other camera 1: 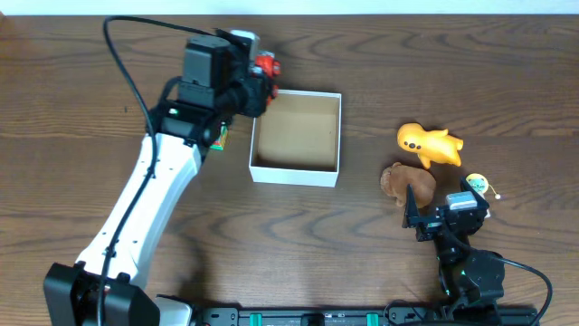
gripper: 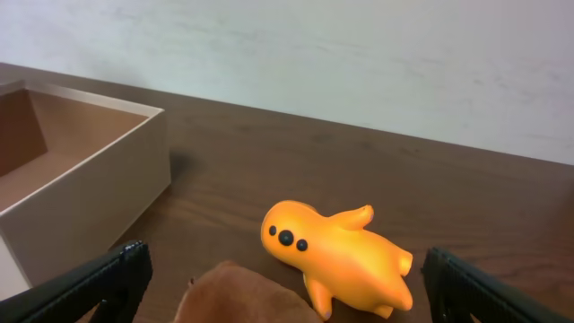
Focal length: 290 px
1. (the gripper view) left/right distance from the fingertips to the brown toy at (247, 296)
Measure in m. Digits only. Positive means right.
-0.025
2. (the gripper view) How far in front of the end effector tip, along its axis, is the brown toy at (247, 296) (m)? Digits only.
0.065
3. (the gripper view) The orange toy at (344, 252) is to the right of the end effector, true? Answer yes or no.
Yes
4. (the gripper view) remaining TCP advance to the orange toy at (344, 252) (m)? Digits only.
0.116
